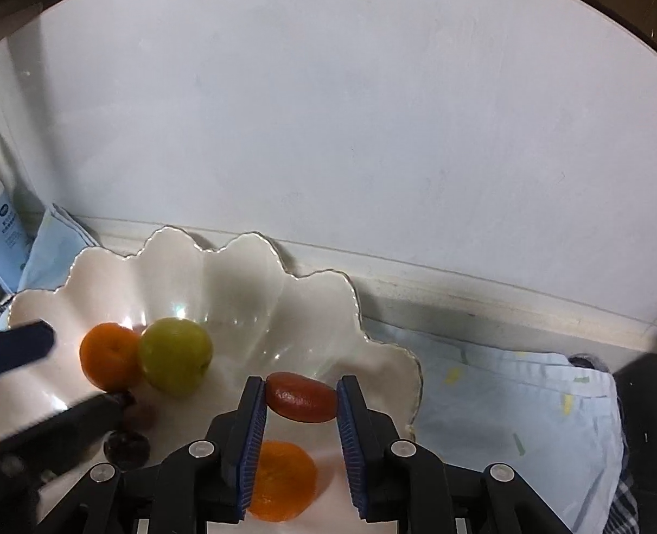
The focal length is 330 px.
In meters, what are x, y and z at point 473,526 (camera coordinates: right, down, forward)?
(0.037, 0.061, 0.057)

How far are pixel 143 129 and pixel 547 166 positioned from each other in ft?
0.767

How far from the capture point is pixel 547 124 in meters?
0.130

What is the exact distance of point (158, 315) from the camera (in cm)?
20.9

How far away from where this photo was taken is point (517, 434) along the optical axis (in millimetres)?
176

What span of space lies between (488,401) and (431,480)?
0.164m

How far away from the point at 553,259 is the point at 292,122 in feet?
0.591

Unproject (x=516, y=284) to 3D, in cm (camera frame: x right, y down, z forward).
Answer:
(13.1, 1.0, 20.6)

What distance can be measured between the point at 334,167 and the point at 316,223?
42 mm

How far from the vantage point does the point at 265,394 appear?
11.0 centimetres

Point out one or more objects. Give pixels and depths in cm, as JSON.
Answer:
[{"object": "orange", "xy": [282, 481], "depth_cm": 13.0}, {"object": "green fruit", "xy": [176, 354], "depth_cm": 16.9}, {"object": "scalloped white bowl", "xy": [241, 269], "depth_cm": 20.7}, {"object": "red fruit", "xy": [300, 397], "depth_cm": 11.0}, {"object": "pale blue cloth", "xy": [513, 410], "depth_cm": 18.8}]

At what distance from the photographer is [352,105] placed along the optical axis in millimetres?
149

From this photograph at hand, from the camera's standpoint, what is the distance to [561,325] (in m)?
0.206

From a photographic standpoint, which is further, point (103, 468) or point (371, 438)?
point (371, 438)

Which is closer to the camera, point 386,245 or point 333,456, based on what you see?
point 333,456

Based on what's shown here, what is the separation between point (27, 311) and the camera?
0.518 feet

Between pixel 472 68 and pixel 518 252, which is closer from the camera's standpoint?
pixel 472 68

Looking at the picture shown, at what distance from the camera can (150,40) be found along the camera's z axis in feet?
0.430
